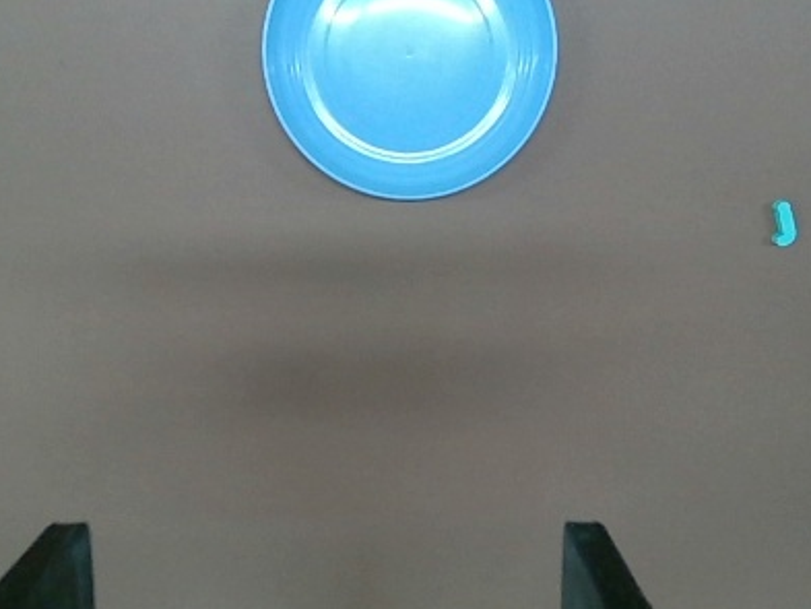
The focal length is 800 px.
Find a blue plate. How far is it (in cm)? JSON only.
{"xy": [407, 27], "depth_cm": 55.1}
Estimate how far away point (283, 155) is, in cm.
57.1
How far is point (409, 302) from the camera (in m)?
0.59
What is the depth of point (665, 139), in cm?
57.2
